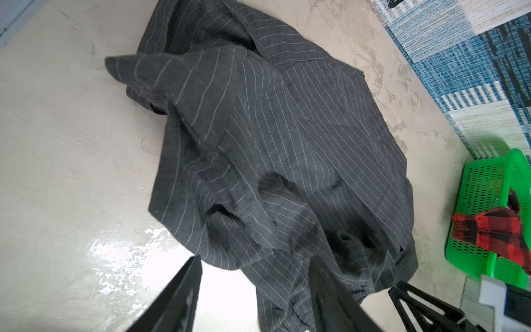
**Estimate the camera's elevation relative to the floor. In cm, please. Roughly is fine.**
26

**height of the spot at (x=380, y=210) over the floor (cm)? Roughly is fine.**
5

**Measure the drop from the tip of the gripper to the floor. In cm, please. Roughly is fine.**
18

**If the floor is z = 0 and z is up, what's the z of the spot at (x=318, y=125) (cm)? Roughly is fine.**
2

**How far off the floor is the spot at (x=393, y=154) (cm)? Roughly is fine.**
2

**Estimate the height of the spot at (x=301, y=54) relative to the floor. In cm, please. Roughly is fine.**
2

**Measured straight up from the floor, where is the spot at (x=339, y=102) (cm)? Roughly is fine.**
2

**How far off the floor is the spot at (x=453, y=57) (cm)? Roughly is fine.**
6

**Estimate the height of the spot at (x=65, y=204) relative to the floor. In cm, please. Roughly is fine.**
0

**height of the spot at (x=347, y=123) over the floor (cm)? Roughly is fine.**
2

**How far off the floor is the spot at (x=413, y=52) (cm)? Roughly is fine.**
0

